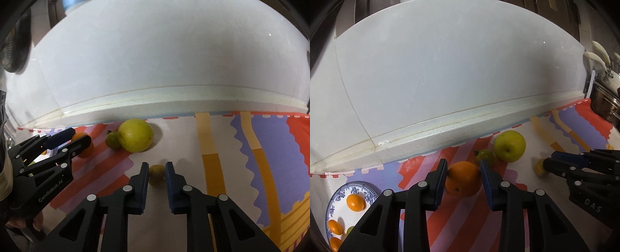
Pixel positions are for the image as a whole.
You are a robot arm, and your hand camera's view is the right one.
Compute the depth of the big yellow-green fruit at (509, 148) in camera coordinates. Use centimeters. 15.1 cm.
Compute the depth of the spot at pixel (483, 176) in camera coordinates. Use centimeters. 9.6 cm.
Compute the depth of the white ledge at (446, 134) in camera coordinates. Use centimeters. 18.7 cm.
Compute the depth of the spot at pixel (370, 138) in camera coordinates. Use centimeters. 15.8 cm.
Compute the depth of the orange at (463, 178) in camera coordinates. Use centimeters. 10.1 cm.
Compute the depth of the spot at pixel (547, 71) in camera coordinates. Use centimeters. 18.6 cm.
